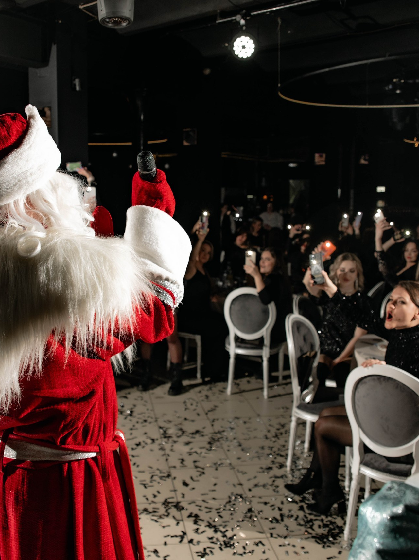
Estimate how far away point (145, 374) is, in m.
5.131
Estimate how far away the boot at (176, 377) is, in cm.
507.5
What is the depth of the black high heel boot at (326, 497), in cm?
307.5
